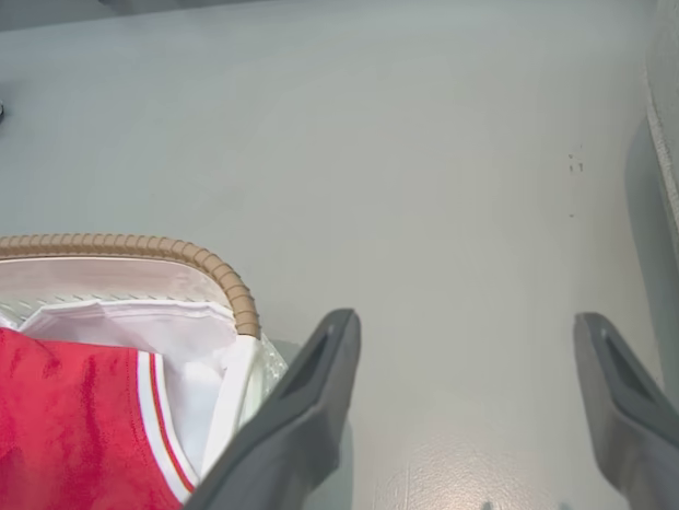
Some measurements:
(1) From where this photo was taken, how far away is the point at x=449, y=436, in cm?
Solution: 35.7cm
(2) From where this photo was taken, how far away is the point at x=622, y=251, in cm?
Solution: 38.7cm
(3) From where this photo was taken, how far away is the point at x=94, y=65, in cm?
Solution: 66.4cm
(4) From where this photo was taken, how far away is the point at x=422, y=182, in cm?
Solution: 46.9cm
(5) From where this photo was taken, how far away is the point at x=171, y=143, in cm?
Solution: 56.9cm
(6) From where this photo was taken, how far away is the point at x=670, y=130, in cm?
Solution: 27.4cm
